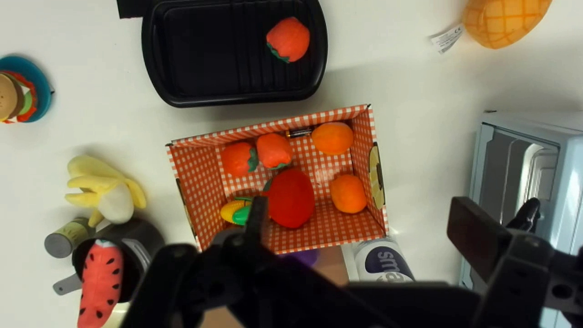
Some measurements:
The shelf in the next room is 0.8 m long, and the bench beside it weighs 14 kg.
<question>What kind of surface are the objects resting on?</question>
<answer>They are resting on a plain white surface.</answer>
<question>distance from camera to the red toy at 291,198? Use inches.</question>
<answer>18.3 inches.</answer>
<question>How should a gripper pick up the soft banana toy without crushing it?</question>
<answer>It should close gently around the middle of the toy and lift it slowly.</answer>
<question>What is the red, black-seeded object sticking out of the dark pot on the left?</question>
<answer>It is a toy slice of watermelon.</answer>
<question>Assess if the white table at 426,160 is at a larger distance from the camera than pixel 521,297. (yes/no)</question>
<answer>Yes.</answer>
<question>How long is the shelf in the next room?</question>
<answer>The shelf is 0.8 m long.</answer>
